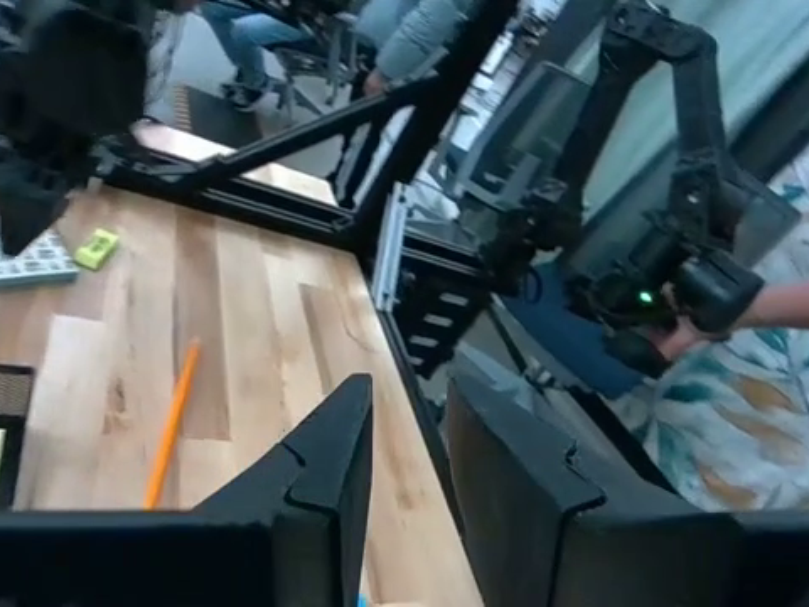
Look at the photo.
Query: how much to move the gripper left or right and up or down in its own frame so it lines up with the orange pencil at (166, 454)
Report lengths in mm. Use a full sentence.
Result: Aligning the claw with the orange pencil at (166, 454) in the end effector's frame takes 148 millimeters to the left and 162 millimeters down.
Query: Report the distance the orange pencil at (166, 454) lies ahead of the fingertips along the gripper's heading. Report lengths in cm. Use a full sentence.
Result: Ignoring sideways offset, the orange pencil at (166, 454) is ahead of the fingertips along the gripper's axis by 21.4 centimeters.
